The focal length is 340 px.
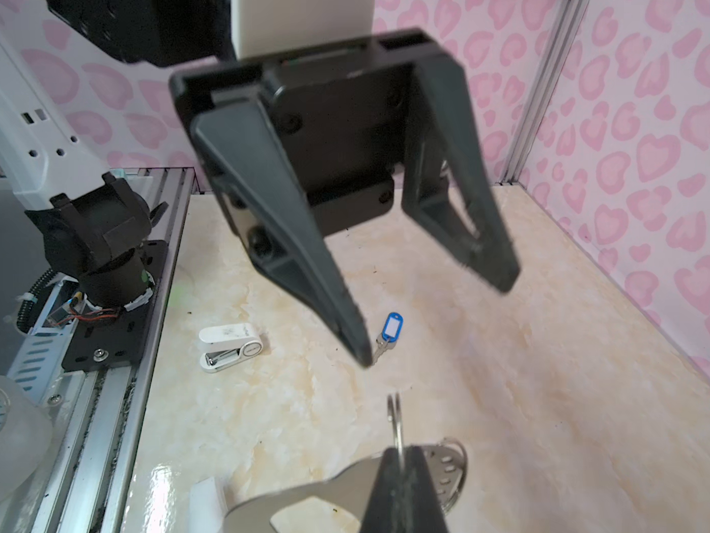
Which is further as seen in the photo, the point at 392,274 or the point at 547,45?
the point at 547,45

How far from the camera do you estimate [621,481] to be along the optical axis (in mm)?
331

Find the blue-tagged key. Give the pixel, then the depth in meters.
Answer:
[392,329], 0.461 meters

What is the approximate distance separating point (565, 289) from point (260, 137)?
0.585 meters

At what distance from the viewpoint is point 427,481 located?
0.077 metres

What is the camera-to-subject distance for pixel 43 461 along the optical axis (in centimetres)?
34.6

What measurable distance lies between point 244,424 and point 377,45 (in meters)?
0.355

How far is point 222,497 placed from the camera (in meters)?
0.307

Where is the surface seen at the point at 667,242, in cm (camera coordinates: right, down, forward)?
(50.8, -3.6, 49.2)

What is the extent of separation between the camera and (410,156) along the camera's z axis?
147mm

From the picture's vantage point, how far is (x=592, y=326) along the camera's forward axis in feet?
1.586

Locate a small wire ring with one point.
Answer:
(394, 414)

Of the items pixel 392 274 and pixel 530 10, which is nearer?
pixel 392 274

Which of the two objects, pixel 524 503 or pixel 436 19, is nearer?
pixel 524 503

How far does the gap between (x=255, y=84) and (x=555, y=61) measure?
0.789m

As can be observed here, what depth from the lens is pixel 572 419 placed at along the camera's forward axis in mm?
379

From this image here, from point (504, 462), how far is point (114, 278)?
1.554 feet

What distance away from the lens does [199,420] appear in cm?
37.6

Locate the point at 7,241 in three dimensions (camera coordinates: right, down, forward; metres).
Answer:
(-0.473, -0.032, 0.545)
